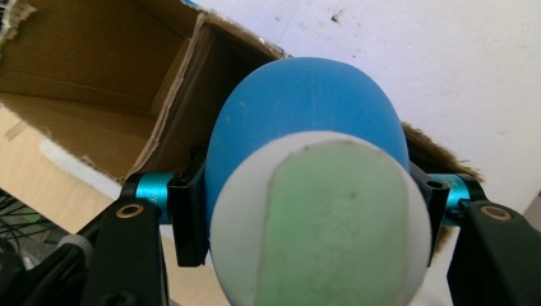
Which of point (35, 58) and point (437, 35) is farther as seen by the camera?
point (437, 35)

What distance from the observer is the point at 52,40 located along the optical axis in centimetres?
17.3

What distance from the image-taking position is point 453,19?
0.263m

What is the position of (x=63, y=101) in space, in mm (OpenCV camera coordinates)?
(-149, -37, 198)

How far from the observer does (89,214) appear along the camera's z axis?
0.357m

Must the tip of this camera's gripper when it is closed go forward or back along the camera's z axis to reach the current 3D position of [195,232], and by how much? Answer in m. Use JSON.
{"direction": "back", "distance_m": 0.028}

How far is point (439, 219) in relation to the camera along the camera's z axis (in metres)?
0.084

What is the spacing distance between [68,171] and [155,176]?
337 millimetres

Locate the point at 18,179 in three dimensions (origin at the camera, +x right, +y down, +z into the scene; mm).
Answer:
(-342, 35, 373)

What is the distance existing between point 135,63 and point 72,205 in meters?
0.232

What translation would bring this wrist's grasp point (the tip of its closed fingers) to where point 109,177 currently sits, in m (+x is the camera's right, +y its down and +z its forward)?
(-0.090, 0.005, 0.023)

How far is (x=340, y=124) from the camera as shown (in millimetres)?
76

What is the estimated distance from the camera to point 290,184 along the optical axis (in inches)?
2.43

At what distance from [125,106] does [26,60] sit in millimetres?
103

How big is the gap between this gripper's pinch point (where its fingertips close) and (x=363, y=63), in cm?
20.9

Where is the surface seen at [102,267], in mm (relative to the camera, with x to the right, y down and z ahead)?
(-35, 23, 56)

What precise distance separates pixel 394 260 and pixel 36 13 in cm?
21.5

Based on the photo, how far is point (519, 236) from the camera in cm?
6.6

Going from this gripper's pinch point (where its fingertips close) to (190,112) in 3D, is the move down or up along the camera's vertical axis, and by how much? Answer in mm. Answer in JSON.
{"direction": "up", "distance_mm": 32}

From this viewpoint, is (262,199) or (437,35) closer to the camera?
(262,199)

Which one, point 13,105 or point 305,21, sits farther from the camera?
point 305,21

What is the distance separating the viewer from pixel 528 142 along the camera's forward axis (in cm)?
26.3

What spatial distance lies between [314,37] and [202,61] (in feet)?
0.554

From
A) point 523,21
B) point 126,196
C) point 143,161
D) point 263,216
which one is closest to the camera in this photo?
point 263,216

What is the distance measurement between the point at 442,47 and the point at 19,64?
1.099 feet

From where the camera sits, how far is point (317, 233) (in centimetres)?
6.0

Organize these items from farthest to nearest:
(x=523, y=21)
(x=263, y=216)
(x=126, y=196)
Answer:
(x=523, y=21) > (x=126, y=196) > (x=263, y=216)
